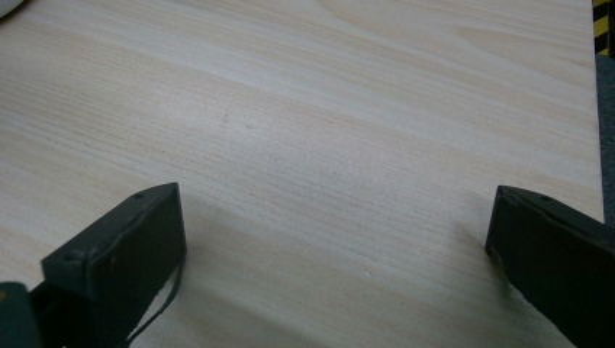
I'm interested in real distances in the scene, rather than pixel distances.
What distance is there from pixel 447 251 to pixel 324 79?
0.267 ft

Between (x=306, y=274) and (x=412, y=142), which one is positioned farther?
(x=412, y=142)

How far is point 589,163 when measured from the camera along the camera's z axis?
0.115 metres

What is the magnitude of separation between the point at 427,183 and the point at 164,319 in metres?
0.095

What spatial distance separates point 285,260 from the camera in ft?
0.325

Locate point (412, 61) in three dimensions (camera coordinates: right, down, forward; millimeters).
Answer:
(46, -49, 137)

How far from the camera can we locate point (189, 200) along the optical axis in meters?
0.108

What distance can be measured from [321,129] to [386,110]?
28mm

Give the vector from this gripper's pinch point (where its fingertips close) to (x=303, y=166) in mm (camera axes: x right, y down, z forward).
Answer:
(-10, -9, 1)

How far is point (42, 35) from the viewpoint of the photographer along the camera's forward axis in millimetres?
144

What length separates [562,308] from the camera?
6.5 centimetres

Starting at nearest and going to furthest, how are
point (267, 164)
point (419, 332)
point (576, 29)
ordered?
1. point (419, 332)
2. point (267, 164)
3. point (576, 29)

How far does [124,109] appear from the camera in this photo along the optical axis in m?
0.125

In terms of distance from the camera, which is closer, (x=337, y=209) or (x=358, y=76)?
(x=337, y=209)

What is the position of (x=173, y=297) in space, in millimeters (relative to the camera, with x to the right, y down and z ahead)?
(-40, 37, 94)

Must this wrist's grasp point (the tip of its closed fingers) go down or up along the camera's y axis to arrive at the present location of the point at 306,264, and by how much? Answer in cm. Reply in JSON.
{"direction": "down", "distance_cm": 2.2}

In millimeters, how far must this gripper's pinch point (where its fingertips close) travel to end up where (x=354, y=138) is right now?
23

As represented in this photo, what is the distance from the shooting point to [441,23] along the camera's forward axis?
0.148 meters

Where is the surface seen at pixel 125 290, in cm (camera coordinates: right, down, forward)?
(-3.5, 2.3, 6.1)

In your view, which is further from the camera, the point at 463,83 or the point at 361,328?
the point at 463,83

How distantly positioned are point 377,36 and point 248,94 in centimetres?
6.6

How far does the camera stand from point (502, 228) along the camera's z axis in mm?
80

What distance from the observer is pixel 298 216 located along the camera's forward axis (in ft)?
0.346

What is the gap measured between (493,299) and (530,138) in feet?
0.211

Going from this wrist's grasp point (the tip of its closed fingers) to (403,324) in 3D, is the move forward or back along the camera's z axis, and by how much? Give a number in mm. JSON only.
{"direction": "back", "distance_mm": 21}

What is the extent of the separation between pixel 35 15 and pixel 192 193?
0.422 ft

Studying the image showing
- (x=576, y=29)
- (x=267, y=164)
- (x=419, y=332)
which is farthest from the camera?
(x=576, y=29)
